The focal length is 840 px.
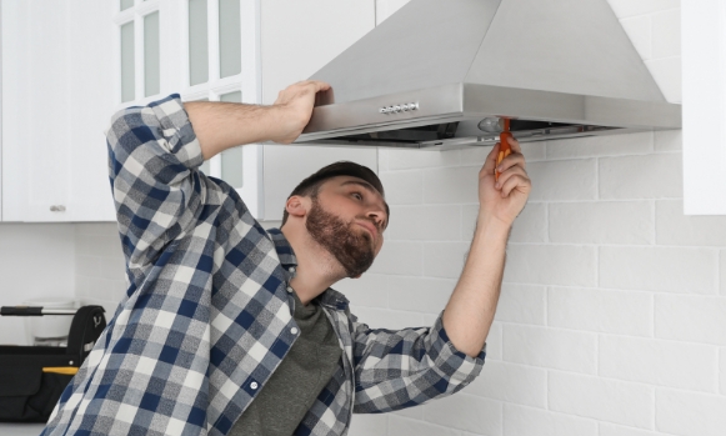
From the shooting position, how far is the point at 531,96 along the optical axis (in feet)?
4.06

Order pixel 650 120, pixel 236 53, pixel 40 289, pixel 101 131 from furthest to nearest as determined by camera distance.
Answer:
pixel 40 289 → pixel 101 131 → pixel 236 53 → pixel 650 120

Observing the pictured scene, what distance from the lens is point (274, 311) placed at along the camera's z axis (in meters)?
1.55

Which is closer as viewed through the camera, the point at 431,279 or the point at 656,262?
the point at 656,262

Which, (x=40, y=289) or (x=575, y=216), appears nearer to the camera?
(x=575, y=216)

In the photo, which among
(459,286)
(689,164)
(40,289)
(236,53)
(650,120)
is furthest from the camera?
(40,289)

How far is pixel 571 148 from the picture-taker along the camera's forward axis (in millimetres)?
1691

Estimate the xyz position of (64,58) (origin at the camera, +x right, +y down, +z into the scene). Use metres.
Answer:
(-0.95, -0.51, 2.69)

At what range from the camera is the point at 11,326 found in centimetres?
336

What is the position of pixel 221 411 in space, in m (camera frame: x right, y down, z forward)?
(-0.25, 0.34, 1.49)

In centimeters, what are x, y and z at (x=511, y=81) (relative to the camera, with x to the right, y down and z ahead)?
(22, -20, 124)

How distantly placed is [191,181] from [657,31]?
2.92 ft

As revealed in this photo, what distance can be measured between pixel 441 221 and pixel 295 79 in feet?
1.56

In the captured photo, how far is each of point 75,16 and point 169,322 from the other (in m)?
1.56

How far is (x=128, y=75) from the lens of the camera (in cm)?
239

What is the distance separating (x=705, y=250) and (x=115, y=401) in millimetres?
1050

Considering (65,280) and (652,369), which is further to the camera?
(65,280)

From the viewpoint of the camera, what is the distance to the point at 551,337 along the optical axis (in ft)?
5.67

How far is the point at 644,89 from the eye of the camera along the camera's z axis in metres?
1.45

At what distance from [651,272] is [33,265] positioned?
108 inches

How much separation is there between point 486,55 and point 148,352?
29.1 inches

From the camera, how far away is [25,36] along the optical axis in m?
2.93

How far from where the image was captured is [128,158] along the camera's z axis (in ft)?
4.34
